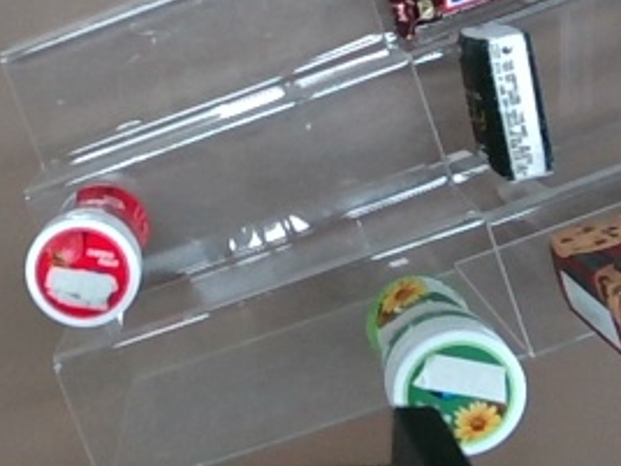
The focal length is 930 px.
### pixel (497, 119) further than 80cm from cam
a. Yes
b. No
b. No

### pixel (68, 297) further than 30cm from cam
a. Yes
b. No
a. Yes

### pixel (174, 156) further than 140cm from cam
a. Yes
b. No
b. No

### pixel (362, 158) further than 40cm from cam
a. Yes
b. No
a. Yes

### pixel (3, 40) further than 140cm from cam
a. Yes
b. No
b. No

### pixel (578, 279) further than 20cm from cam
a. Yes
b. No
a. Yes

